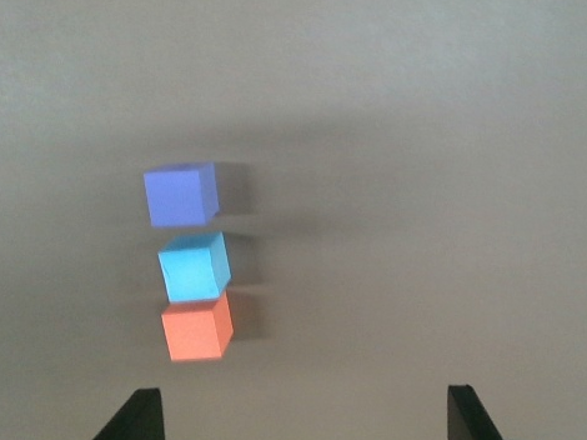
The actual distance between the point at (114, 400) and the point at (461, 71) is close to 24.6 inches.
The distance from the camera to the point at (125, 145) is 23.1 inches.
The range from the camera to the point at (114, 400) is 27.4 inches.
